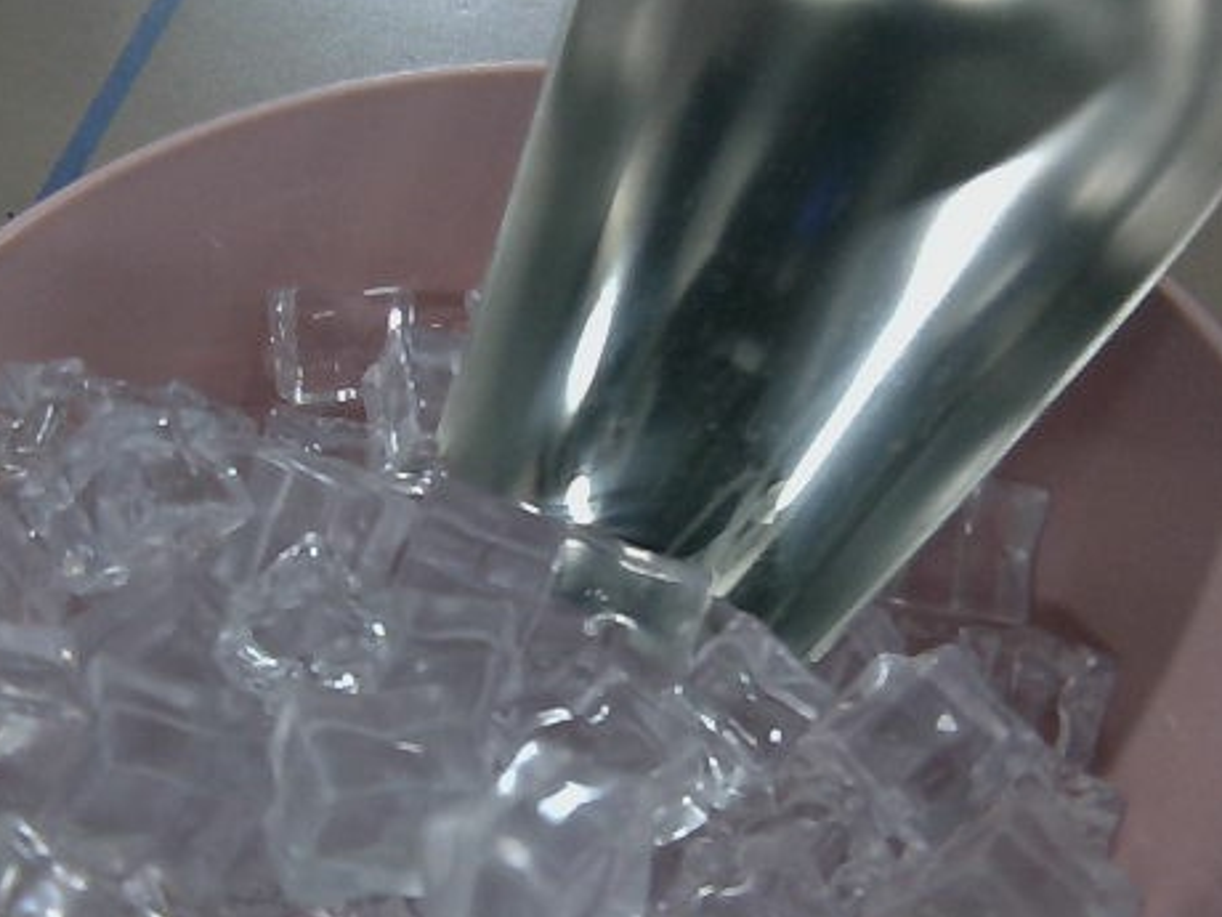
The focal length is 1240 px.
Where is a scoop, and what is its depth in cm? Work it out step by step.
Position in the image: (862, 160)
Opposite edges: (542, 89), (1132, 308)
Size in the image = sqrt((1132 - 542)**2 + (308 - 89)**2) = 629 px
Physical size ~ 8.5 cm
Distance = focal length * physical size / size in the image = 1240 * 8.5 / 629 = 16.8 cm
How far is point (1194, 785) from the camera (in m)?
0.166
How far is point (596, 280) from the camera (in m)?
0.170
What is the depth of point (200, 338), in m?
0.232
